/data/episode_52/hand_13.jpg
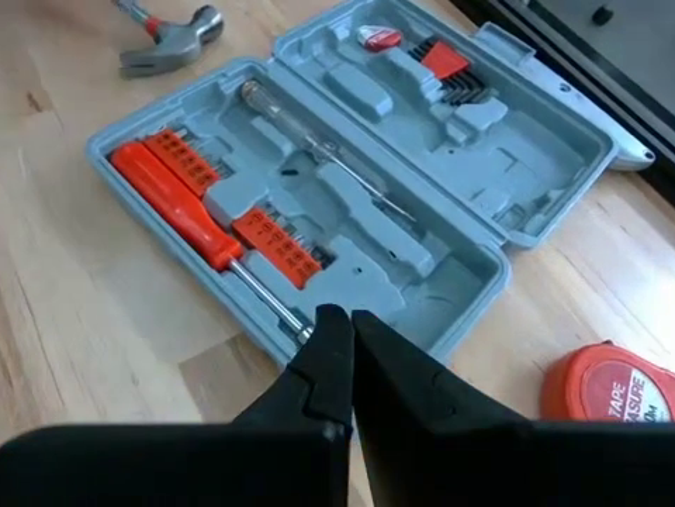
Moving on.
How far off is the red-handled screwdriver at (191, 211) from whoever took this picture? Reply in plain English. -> That's 227 millimeters.
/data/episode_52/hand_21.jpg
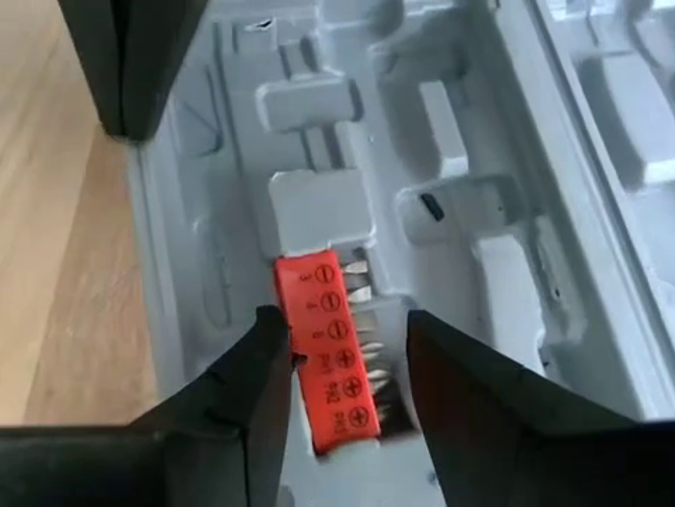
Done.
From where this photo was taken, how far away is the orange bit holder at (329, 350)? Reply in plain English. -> Its depth is about 112 millimeters.
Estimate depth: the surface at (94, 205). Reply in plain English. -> I'd say 140 millimeters.
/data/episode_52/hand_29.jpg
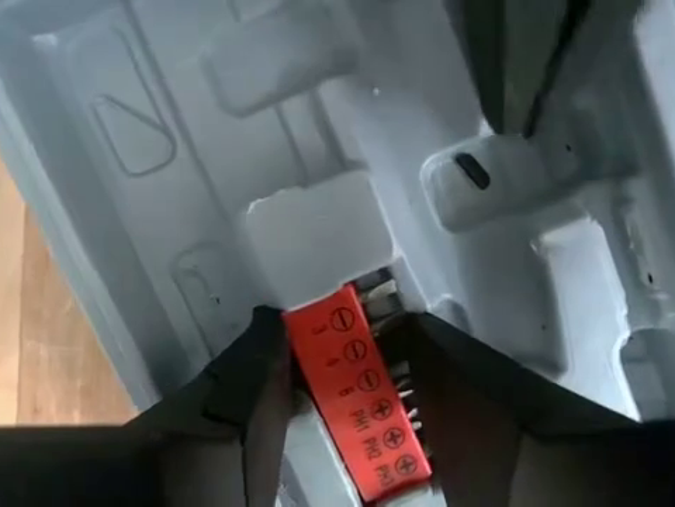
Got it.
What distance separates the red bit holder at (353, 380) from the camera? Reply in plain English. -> It's 101 millimeters away.
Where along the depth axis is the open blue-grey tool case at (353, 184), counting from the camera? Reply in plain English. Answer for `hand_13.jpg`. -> The open blue-grey tool case at (353, 184) sits about 257 millimeters away.
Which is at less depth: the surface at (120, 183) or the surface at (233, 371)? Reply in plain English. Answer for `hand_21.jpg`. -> The surface at (233, 371) is the nearer one.
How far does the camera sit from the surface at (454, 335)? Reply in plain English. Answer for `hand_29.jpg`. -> Depth: 91 millimeters.
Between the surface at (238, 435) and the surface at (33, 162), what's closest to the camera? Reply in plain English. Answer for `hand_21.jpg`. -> It's the surface at (238, 435).
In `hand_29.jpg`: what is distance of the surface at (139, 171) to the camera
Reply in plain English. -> It's roughly 96 millimeters from the lens.
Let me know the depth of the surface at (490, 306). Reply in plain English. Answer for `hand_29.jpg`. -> That's 108 millimeters.
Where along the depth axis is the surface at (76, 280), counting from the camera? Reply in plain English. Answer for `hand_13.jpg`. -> Estimated at 218 millimeters.
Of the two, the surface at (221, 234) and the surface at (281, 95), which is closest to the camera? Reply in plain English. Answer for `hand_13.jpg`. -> Going with the surface at (221, 234).
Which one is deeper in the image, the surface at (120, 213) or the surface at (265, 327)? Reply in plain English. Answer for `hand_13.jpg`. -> the surface at (120, 213)
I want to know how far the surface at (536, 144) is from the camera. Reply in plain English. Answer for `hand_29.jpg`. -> Close to 101 millimeters.
